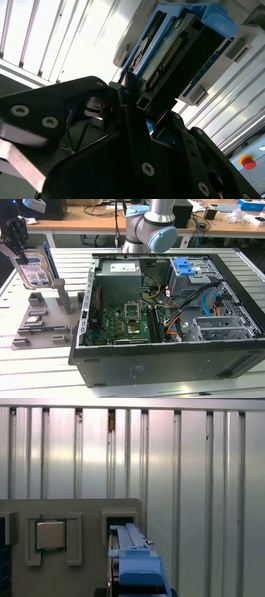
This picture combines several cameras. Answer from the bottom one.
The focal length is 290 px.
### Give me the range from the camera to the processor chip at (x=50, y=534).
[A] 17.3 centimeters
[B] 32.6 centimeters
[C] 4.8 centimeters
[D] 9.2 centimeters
[B]

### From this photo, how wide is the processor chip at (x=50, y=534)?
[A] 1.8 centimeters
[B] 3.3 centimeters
[B]

